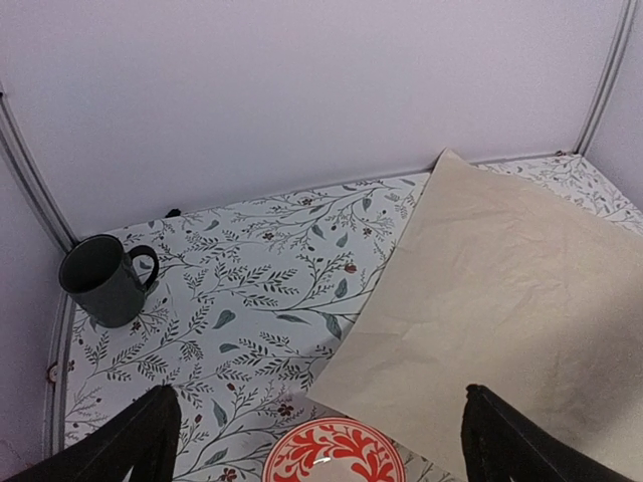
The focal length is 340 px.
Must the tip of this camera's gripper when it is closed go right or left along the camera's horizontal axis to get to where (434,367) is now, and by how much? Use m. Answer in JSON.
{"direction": "right", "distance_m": 0.128}

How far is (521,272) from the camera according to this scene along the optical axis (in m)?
0.436

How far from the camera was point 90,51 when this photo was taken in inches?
12.72

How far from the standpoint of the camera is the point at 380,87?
489 millimetres

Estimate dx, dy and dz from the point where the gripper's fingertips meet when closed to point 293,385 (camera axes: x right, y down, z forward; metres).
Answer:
(-0.026, 0.104, 0.243)

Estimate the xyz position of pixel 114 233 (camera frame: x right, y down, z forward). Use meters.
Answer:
(-0.334, -0.005, 0.492)

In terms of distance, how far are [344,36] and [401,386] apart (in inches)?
17.53

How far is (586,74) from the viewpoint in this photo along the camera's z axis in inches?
22.18

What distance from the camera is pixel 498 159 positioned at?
65.6cm

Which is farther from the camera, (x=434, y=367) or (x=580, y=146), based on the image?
(x=580, y=146)

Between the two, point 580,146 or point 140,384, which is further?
point 580,146

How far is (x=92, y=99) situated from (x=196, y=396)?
39.6 centimetres

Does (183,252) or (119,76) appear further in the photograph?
(183,252)

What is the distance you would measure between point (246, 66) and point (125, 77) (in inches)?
6.47

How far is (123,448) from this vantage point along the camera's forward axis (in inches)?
2.41

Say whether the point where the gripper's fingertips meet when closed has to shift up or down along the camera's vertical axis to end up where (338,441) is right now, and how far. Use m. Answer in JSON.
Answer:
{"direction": "down", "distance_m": 0.132}

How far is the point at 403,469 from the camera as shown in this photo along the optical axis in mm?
225

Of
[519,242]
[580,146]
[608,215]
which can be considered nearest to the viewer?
[519,242]

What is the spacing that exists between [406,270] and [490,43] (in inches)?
16.41

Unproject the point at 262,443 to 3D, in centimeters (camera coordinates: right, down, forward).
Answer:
(-5.5, 20.3, 29.2)

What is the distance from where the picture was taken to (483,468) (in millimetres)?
74

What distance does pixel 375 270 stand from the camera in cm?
44.6

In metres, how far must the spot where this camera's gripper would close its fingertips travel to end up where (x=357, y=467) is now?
0.232

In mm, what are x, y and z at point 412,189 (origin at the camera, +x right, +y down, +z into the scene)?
(160, -80, 566)

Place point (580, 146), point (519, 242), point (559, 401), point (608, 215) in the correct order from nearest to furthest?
point (559, 401), point (519, 242), point (608, 215), point (580, 146)

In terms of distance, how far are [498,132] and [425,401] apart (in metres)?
0.556

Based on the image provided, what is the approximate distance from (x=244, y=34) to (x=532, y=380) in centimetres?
55.3
